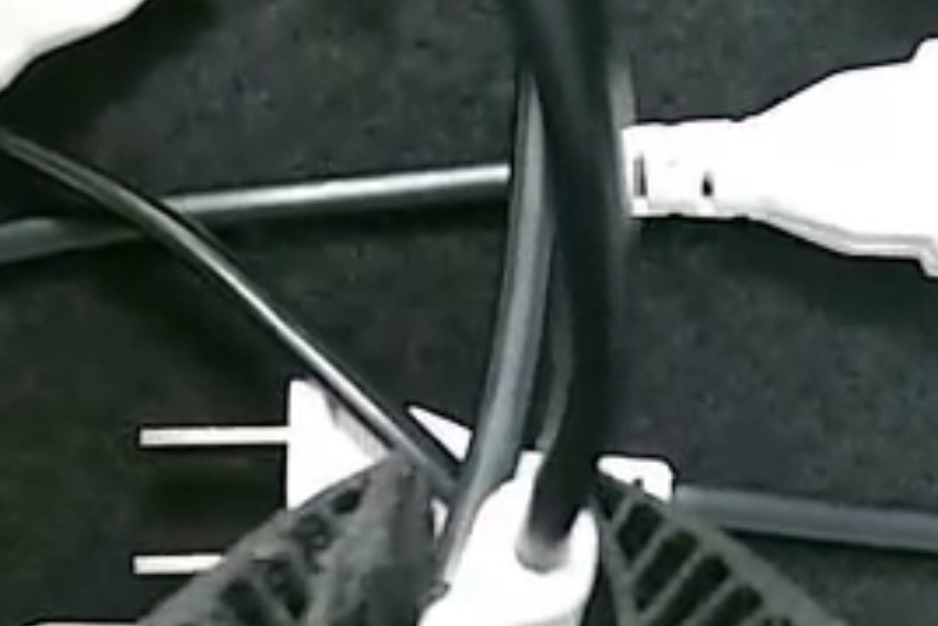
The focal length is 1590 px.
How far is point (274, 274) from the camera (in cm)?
17.4
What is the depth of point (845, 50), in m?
0.185
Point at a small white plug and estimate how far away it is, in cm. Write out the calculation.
Position in the image: (859, 166)
Edge pixels: (841, 73), (896, 257)
Span in pixels = √((896 - 841)² + (257 - 73)²) = 192 px
Actual span ≈ 2.1 cm
Distance = focal length · actual span / span in pixels = 1590 · 2.1 / 192 = 17.4 cm
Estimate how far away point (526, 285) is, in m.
0.164
